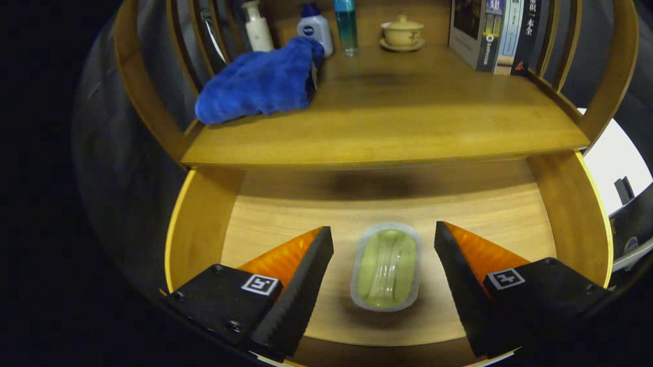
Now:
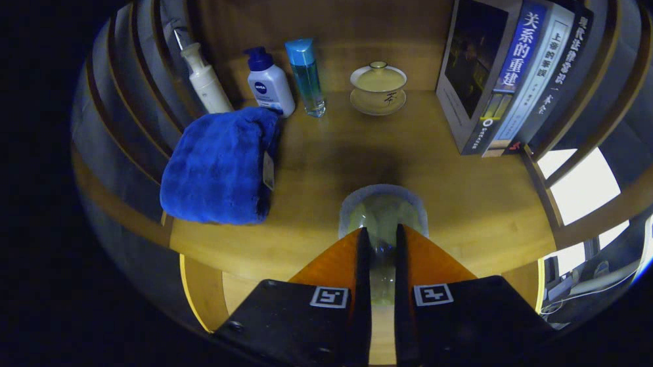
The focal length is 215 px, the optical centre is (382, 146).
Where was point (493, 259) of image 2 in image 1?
[529, 134]
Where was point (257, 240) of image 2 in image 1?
[293, 126]
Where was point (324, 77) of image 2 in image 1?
[360, 30]
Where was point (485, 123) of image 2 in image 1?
[488, 38]
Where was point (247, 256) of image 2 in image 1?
[280, 141]
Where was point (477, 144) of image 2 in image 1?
[487, 60]
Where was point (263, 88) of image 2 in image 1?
[311, 31]
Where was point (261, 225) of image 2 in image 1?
[301, 112]
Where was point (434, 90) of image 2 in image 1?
[447, 42]
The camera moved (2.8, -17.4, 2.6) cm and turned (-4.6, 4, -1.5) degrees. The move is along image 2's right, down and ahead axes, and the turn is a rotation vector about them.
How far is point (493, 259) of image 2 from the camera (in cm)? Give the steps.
Same point in image 1: (529, 134)
Lens distortion: too large to triangulate
Depth by eye ≈ 18.6 cm
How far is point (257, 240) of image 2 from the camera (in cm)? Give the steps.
Same point in image 1: (293, 126)
Lens distortion: too large to triangulate
Depth by eye ≈ 19.6 cm
